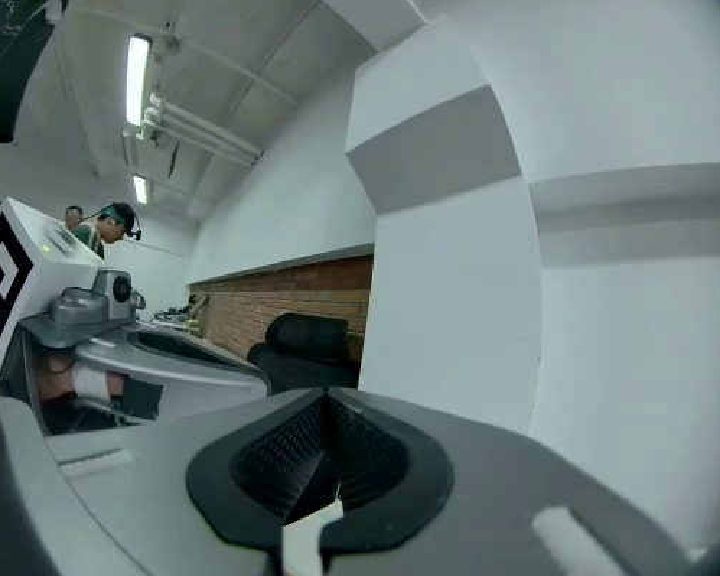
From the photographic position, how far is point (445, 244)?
49.3 centimetres

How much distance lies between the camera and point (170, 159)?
1963 mm

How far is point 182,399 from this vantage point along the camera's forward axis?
7.6 cm

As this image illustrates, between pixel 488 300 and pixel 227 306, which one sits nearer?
pixel 488 300

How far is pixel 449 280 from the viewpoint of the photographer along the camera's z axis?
47.2cm

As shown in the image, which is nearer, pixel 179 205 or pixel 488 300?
pixel 488 300

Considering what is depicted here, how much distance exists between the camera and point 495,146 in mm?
384

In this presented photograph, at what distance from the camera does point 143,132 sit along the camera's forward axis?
1298mm

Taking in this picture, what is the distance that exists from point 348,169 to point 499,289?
0.772 meters

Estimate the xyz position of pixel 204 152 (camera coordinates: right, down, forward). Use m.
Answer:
(-2.037, -1.858, 2.160)

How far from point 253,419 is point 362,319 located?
78.9cm

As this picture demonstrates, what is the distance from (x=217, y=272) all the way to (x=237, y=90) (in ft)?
6.446

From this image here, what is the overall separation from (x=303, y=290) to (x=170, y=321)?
235.6 centimetres

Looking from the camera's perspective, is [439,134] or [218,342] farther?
[218,342]

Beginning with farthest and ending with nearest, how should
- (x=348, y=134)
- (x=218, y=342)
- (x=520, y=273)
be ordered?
(x=218, y=342)
(x=348, y=134)
(x=520, y=273)

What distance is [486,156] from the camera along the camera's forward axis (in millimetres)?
407

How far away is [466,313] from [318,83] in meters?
2.131

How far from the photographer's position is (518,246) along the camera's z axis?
38.9 centimetres

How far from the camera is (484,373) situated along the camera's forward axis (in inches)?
15.30

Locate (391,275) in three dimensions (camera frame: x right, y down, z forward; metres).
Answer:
(0.084, -0.034, 0.575)

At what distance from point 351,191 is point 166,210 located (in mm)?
5276

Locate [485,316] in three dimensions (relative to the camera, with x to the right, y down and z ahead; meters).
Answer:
(0.249, 0.057, 0.411)

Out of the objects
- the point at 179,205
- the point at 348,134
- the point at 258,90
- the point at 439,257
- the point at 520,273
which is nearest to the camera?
the point at 520,273
